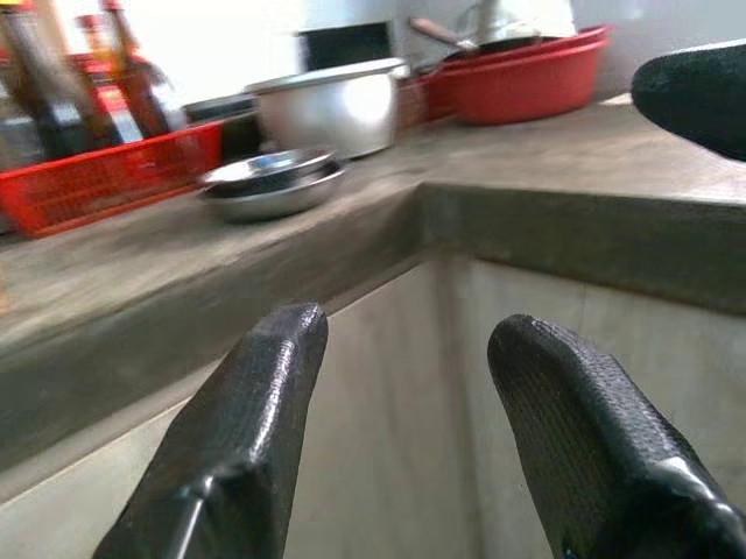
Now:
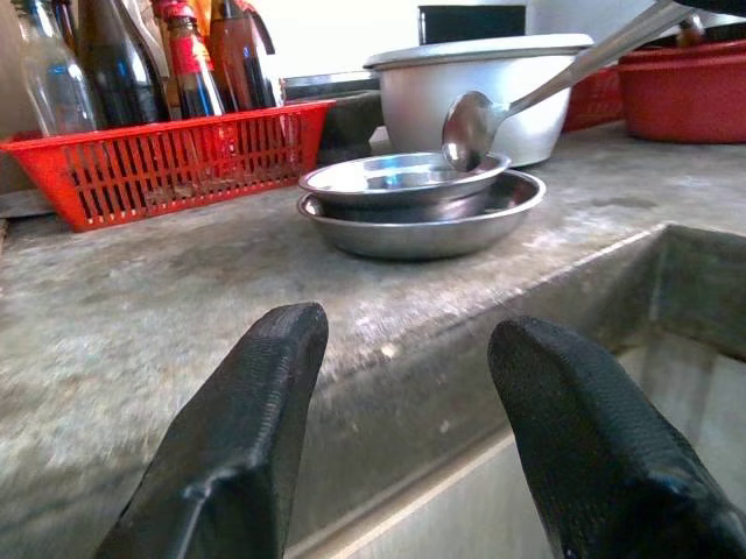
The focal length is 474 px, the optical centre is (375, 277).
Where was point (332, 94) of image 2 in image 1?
[232, 113]
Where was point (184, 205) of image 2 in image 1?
[118, 210]
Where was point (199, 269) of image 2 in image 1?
[131, 243]
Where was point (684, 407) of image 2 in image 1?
[464, 297]
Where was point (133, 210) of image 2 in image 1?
[77, 218]
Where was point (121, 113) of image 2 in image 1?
[62, 147]
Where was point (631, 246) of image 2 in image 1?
[395, 196]
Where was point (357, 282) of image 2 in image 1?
[228, 234]
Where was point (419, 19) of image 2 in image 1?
[300, 43]
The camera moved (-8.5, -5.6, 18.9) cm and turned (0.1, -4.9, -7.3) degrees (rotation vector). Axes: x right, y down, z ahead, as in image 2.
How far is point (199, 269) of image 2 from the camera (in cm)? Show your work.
Match in image 1: (131, 243)
Lens distortion: small
Without the rotation = (131, 243) rotated by (-0.1, 4.9, 7.3) degrees = (186, 218)
Disparity in y = 218 - 269 = -51 px
Pixels from centre = 218 - 277 = -59 px
Depth = (focal length * move down - pixels from centre * move ahead) / disparity = (474 * (-5.6) - (-59) * 18.9) / (-51) = (-2654.4 - (-1115.1)) / (-51) = -1539.3 / (-51) = 30.2 cm
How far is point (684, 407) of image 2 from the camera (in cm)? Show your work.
Match in image 1: (464, 297)
Lens distortion: small
Without the rotation = (464, 297) rotated by (-0.1, 4.9, 7.3) degrees = (503, 312)
Disparity in x = 503 - 684 = -181 px
Pixels from centre = 503 - 375 = 128 px
Depth = (focal length * move right - pixels from centre * move ahead) / disparity = (474 * (-8.5) - 128 * 18.9) / (-181) = (-4029 - 2419.2) / (-181) = -6448.2 / (-181) = 35.6 cm
